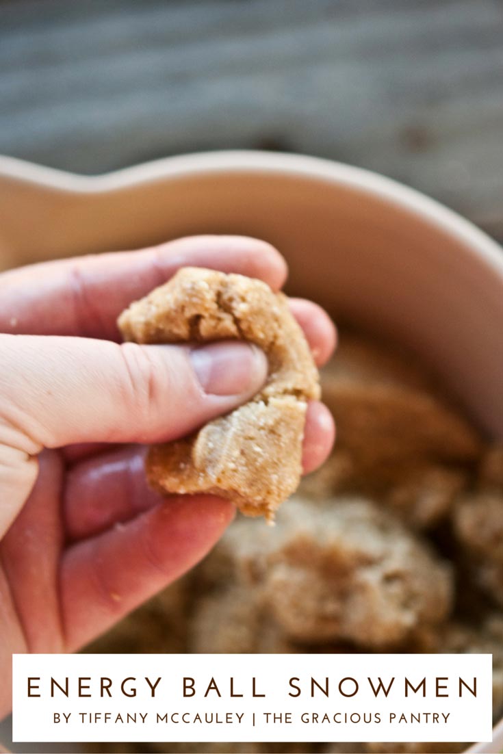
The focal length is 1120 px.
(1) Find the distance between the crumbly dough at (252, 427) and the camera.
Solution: Approx. 10.5 inches
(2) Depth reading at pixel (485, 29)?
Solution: Approx. 15.1 inches
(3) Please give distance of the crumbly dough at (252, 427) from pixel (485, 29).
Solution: Approx. 7.6 inches
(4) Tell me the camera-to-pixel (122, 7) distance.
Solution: Approx. 15.5 inches
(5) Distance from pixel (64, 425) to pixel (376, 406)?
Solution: Approx. 4.5 inches
